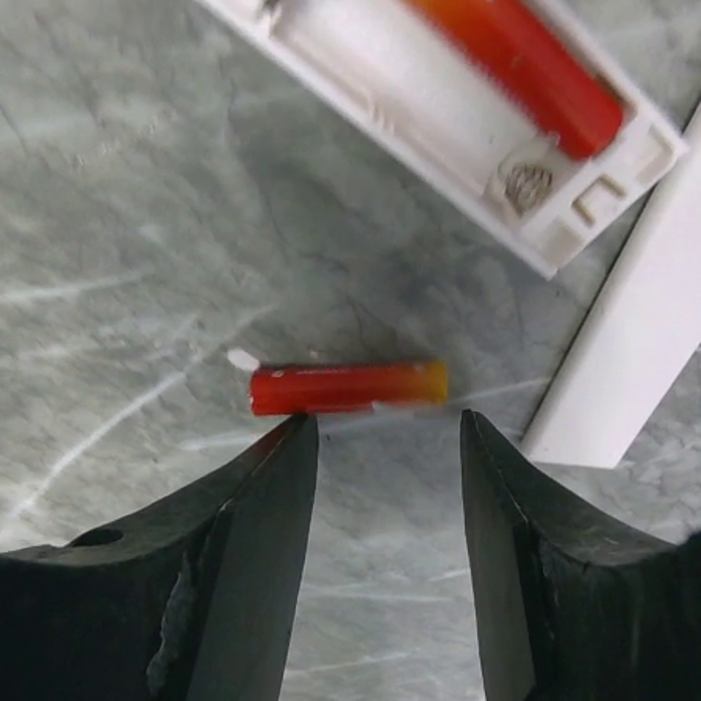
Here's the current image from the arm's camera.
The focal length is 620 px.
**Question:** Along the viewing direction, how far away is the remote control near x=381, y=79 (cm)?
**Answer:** Approx. 8.5 cm

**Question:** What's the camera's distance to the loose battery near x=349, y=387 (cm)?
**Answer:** Approx. 13.6 cm

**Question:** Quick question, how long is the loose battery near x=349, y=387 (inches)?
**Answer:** Approx. 1.7 in

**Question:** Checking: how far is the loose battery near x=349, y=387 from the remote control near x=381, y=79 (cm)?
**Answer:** Approx. 6.9 cm

